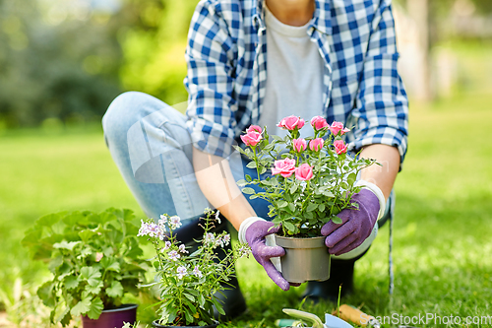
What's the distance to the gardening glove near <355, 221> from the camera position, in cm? 143.1 centimeters
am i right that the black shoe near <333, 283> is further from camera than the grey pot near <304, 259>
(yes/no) yes
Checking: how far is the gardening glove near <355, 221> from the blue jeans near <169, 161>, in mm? 467 millimeters
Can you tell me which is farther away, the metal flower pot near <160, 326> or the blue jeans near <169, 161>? the blue jeans
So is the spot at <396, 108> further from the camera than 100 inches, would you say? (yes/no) no
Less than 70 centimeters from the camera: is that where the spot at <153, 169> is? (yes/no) no
